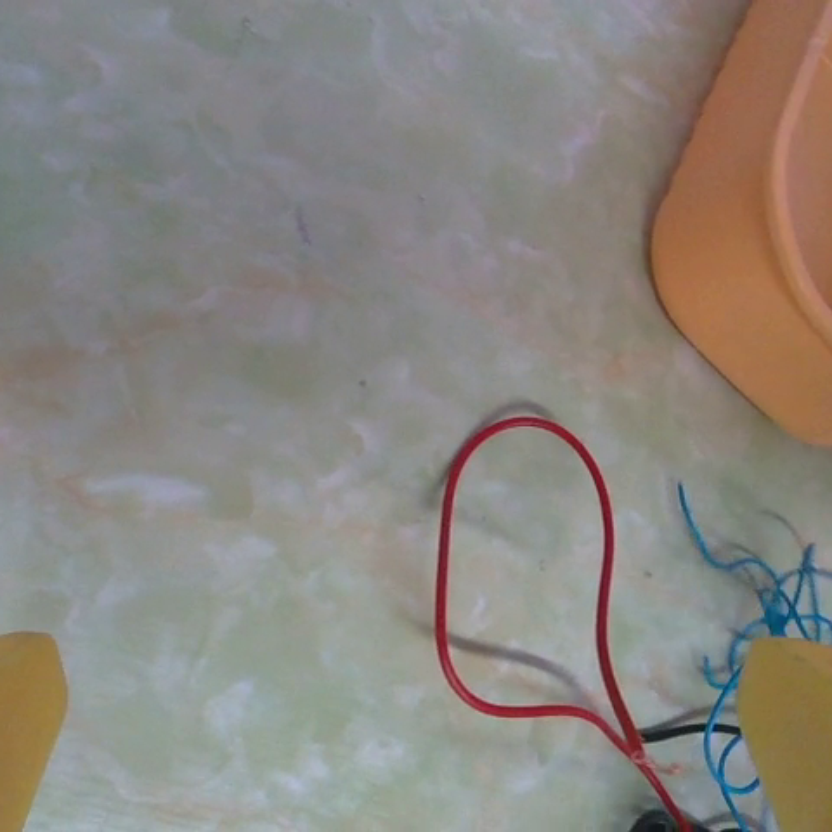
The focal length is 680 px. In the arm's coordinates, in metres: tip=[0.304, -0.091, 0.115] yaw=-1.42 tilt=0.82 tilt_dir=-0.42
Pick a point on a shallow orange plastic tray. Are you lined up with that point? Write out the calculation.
Shallow orange plastic tray: at (820, 122)
Going straight down, the gripper lands at: (211, 574)
Gap right in the picture ≈ 0.289 m
Gap up in the picture ≈ 0.215 m
Picture right, in the arm's axes = (cos(yaw), sin(yaw)) = (cos(-1.42), sin(-1.42)) = (0.150, -0.989)
Picture up, in the arm's axes = (-sin(yaw), cos(yaw)) = (0.989, 0.150)
Move = gap right × picture right + gap up × picture up = 0.289 × (0.150, -0.989) + 0.215 × (0.989, 0.150) = (0.256, -0.254) m
New position = tip + move = (0.304, -0.091) + (0.256, -0.254) = (0.560, -0.345) m
Distance to move = √(0.256² + (-0.254)²) = 0.361 m
Lined up (within 0.02 m)? 0.361 ≥ 0.02, so no
